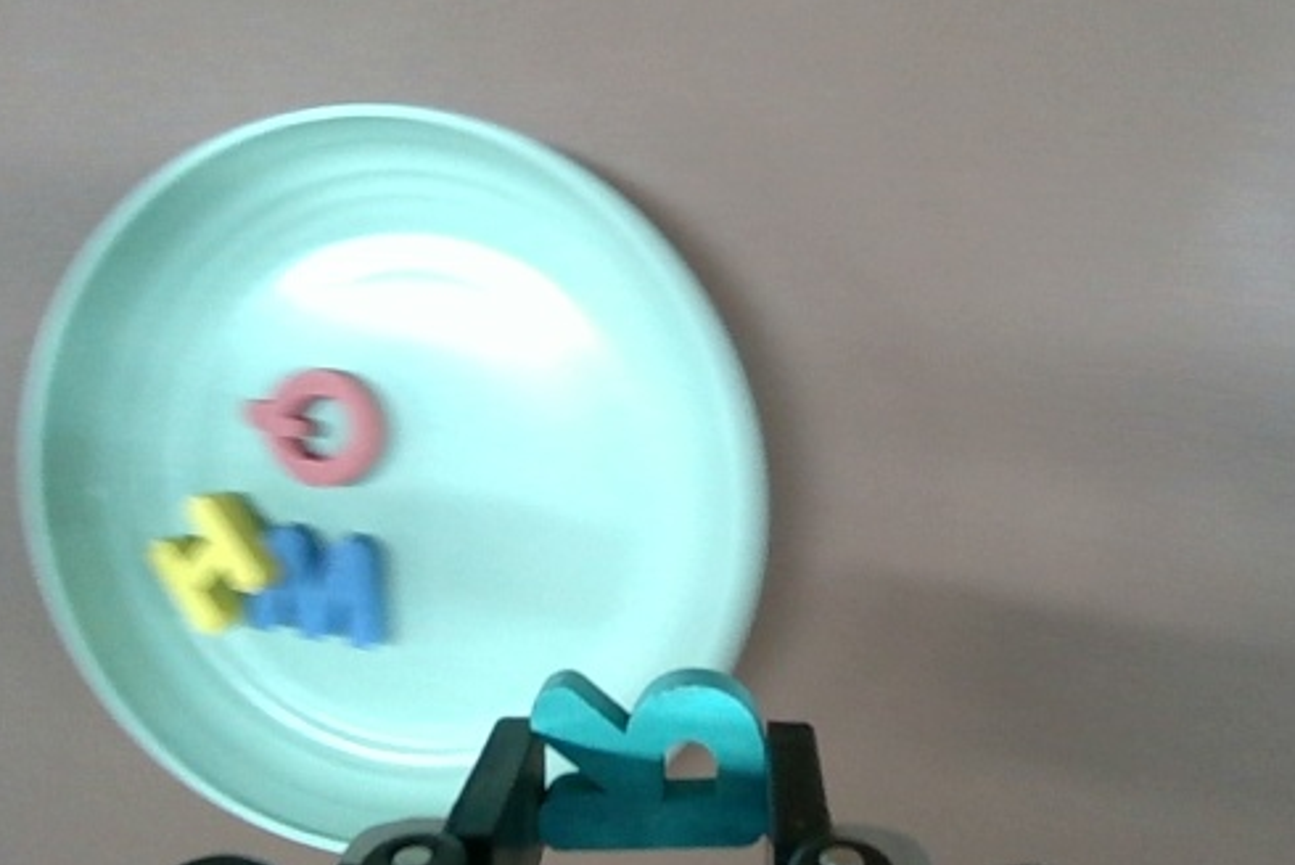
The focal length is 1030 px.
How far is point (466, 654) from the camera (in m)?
0.289
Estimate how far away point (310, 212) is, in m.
0.275
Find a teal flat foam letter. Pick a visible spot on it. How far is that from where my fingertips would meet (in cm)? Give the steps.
Where the fingertips would meet: pixel (652, 809), depth ~ 16.4 cm
Teal flat foam letter: pixel (643, 760), depth ~ 14.6 cm
Forward = object depth - fingertip depth = 14.6 - 16.4 = -1.8 cm
Right of the fingertips ~ 0.0 cm
Down from the fingertips ~ -1.4 cm
Straight-line distance = sqrt(forward**2 + right**2 + down**2) = sqrt((-1.8)**2 + 0.0**2 + (-1.4)**2) = 2.3 cm
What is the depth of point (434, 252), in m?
0.276
